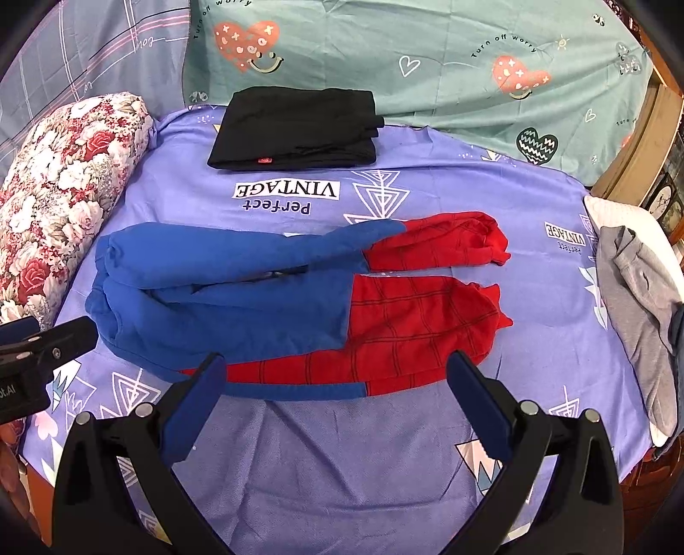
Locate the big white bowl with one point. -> I can't answer that: there isn't a big white bowl in the photo.
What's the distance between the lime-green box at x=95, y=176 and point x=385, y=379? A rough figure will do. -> No lime-green box in view, so I can't say.
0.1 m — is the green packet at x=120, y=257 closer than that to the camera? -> I don't see the green packet anywhere in the frame.
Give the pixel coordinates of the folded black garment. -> x=295, y=128
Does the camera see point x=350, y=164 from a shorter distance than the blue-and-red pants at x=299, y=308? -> no
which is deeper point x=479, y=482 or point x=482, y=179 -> point x=482, y=179
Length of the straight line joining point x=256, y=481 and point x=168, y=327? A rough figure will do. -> 0.19 m
